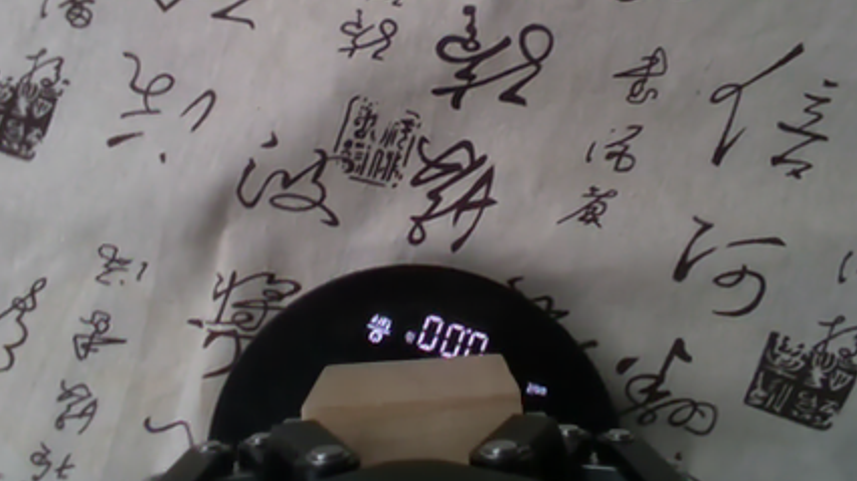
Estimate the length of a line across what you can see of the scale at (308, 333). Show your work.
Real size ~ 12.1 cm
Edges: (235, 358), (581, 347)
Size in pixels = sqrt((581 - 235)**2 + (358 - 347)**2) = 346 px
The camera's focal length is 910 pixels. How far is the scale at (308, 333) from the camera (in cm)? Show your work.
Distance = focal length * real size / size in pixels = 910 * 12.1 / 346 = 31.8 cm
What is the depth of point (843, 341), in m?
0.322
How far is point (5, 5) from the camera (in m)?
0.339
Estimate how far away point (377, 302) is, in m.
0.317
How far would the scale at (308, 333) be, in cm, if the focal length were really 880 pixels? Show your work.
Distance = focal length * real size / size in pixels = 880 * 12.1 / 346 = 30.8 cm
